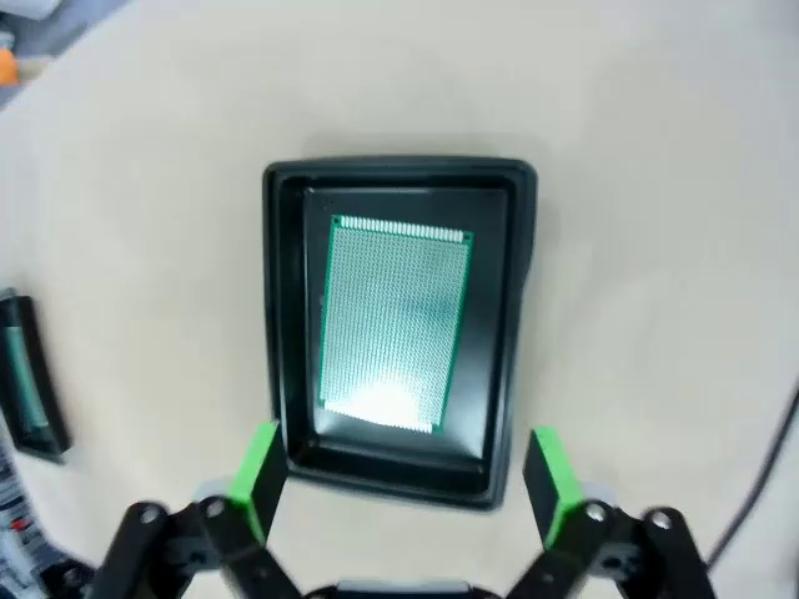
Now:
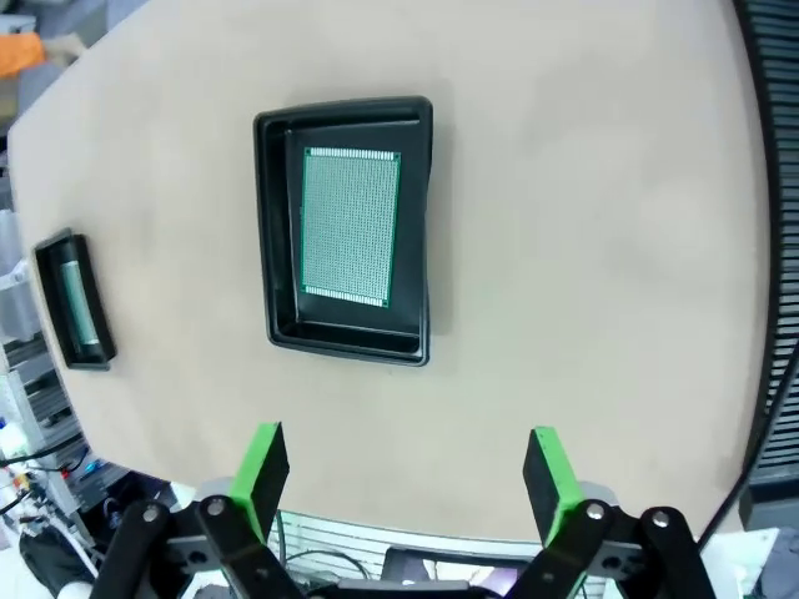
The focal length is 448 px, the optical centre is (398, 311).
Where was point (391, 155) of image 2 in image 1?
[459, 235]
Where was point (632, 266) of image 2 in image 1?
[737, 377]
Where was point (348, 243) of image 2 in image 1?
[389, 346]
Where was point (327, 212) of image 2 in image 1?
[361, 305]
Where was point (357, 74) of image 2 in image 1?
[414, 116]
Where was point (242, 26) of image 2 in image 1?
[249, 40]
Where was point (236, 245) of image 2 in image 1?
[226, 336]
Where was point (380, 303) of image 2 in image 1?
[429, 427]
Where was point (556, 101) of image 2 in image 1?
[673, 177]
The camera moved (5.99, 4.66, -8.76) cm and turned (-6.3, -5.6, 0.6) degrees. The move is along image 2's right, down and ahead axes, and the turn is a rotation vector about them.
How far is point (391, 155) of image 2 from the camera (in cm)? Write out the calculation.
Same point in image 1: (459, 235)
Lens distortion: small
Without the rotation = (459, 235) rotated by (6.3, 5.6, -0.6) degrees = (505, 180)
Shift in x = 505 − 391 = 114 px
Pixels from centre = 505 − 398 = 107 px
Depth = (focal length × move right − pixels from centre × move ahead) / shift = (448 × 5.99 − 107 × (-8.76)) / 114 = (2683.52 − (-937.32)) / 114 = 3620.84 / 114 = 31.8 cm
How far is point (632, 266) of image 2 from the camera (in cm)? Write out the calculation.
Same point in image 1: (737, 377)
Lens distortion: too large to triangulate
Depth ≈ 28.0 cm
